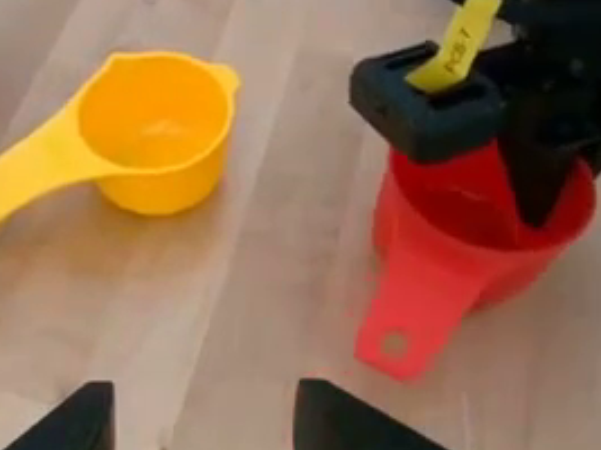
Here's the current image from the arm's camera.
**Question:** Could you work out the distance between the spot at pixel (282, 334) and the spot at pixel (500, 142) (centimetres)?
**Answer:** 12.3 cm

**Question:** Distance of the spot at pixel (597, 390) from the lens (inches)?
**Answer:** 13.4 in

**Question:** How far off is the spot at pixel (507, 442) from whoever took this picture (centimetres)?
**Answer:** 32.1 cm

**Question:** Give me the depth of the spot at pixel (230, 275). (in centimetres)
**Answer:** 35.2 cm

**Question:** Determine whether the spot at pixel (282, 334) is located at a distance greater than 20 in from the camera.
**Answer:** No

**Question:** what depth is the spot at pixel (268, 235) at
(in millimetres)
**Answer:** 368 mm

